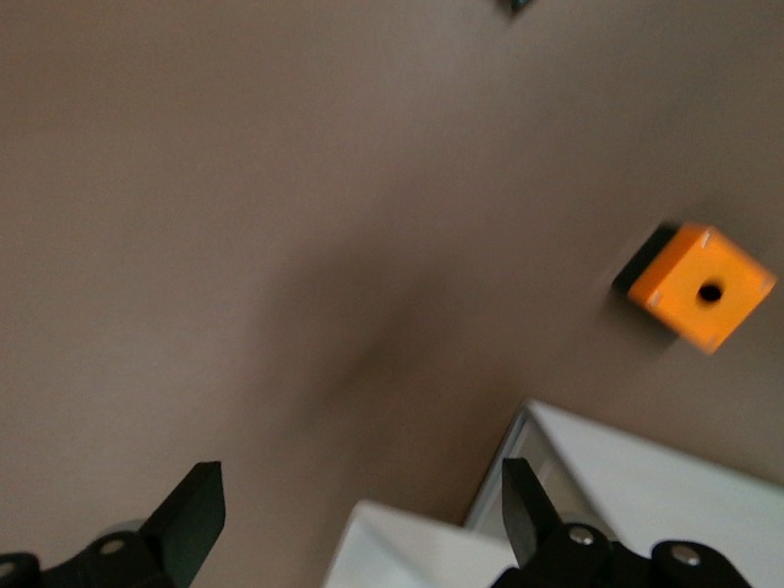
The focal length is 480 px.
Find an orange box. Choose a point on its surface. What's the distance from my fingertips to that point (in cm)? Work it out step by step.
Where the fingertips would meet: pixel (363, 468), depth ≈ 16.4 cm
Orange box: pixel (698, 284), depth ≈ 37.9 cm
Forward = object depth - fingertip depth = 37.9 - 16.4 = 21.5 cm
Right of the fingertips ≈ 25.6 cm
Down from the fingertips ≈ -6.9 cm
Straight-line distance = √(forward² + right² + down²) = √(21.5² + 25.6² + (-6.9)²) = 34.1 cm
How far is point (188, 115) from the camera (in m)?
0.40
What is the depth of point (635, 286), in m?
0.41
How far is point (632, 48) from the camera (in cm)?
38.9
